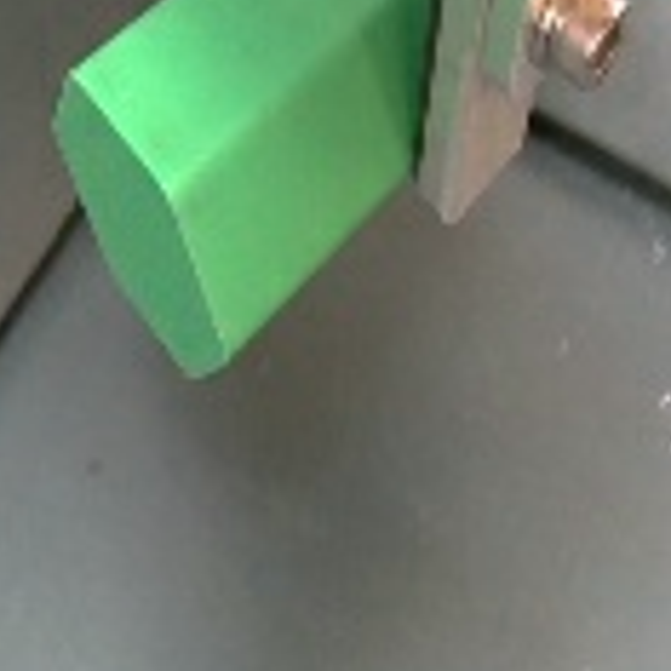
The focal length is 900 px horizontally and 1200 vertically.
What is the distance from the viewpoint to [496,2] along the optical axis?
0.383 ft

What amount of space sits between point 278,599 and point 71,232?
0.296 feet

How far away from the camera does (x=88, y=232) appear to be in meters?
0.230

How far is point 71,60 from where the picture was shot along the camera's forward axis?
0.728 ft

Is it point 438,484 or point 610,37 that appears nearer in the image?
point 610,37

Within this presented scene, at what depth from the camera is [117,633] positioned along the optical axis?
0.191 m

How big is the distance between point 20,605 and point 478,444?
0.106 metres

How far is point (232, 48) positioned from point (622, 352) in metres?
0.136

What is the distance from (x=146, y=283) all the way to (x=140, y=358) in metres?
0.078

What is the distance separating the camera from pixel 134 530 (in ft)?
0.657

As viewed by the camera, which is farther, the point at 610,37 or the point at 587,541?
the point at 587,541

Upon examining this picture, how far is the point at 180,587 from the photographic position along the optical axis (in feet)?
0.644

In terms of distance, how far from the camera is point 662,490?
0.698 ft

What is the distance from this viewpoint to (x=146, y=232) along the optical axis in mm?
130

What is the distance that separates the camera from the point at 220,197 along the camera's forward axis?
12.3cm

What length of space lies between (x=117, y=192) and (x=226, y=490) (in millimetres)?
85

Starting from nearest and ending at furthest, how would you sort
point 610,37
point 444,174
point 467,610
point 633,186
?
1. point 610,37
2. point 444,174
3. point 467,610
4. point 633,186

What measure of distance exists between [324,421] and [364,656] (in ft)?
0.137

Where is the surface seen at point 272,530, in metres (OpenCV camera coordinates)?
(-0.014, 0.032, 0.203)

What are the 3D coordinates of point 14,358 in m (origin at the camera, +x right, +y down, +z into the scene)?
(-0.078, 0.004, 0.214)

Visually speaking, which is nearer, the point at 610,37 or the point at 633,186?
the point at 610,37

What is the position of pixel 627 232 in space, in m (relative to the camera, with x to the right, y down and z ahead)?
(0.078, -0.021, 0.242)

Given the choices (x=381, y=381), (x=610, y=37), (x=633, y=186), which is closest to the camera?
(x=610, y=37)
